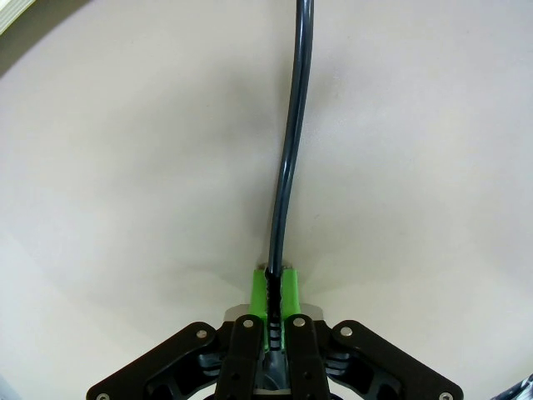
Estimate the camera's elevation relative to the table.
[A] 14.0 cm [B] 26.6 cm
A
